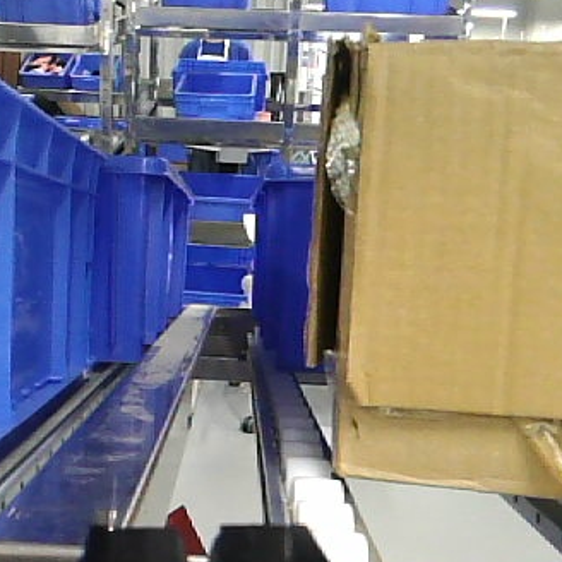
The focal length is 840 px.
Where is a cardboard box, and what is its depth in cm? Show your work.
Position in the image: (533, 261)
Opposite edges: (526, 45), (526, 492)
Apparent size = 492 − 45 = 447 px
Real size ≈ 19.2 cm
Depth = focal length × real size ÷ apparent size = 840 × 19.2 ÷ 447 = 36.1 cm
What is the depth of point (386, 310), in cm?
37.2
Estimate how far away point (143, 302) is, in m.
0.726
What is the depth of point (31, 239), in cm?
46.2
